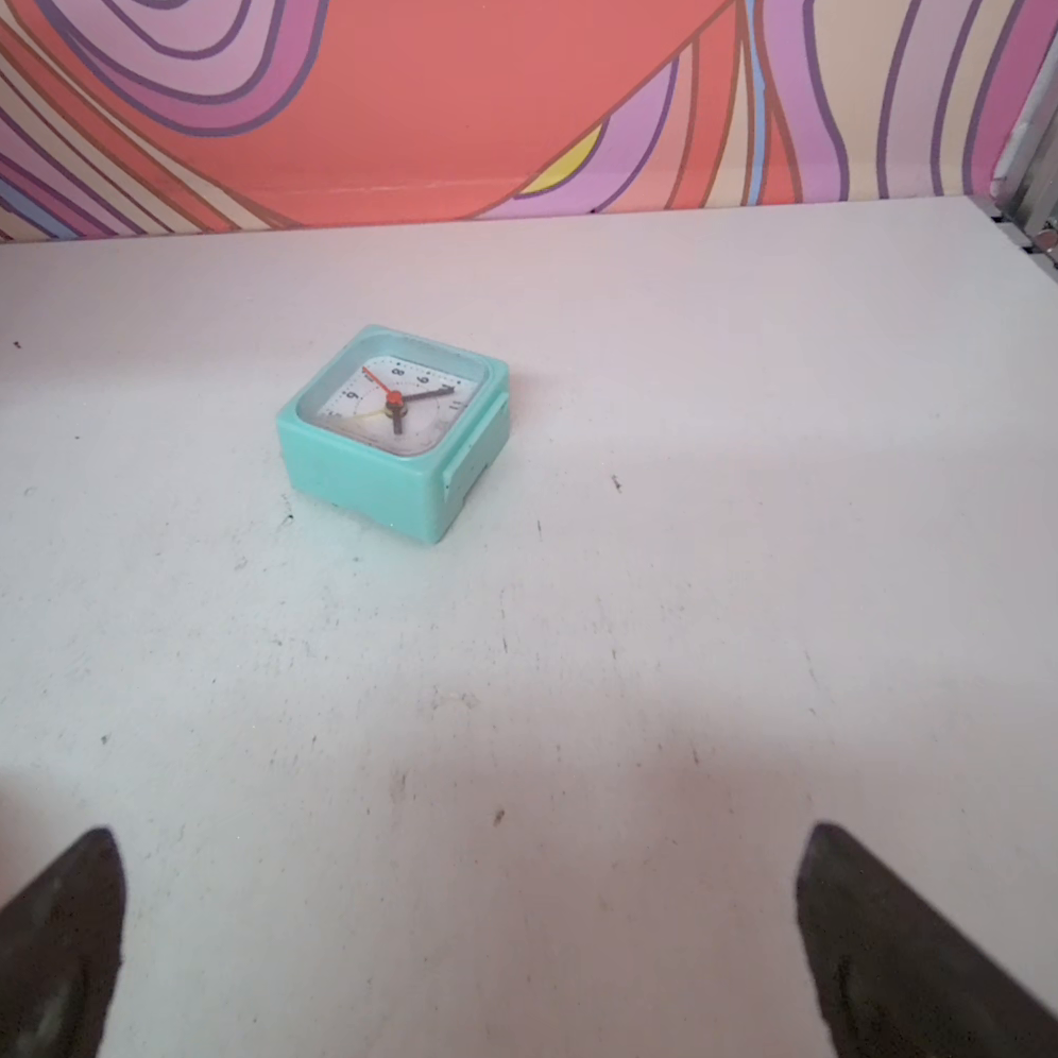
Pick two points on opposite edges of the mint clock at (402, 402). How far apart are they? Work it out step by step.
True size ≈ 6.2 cm
Edge pixels: (357, 511), (428, 340)
Apparent size = √((428 − 357)² + (511 − 340)²) = 185 px
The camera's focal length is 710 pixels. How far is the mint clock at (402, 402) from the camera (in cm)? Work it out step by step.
Depth = focal length × true size / apparent size = 710 × 6.2 / 185 = 23.8 cm
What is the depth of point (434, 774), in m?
0.180
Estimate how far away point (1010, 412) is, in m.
0.252
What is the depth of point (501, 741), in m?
0.185
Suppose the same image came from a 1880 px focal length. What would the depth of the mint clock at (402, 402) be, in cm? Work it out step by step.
Depth = focal length × true size / apparent size = 1880 × 6.2 / 185 = 63.0 cm
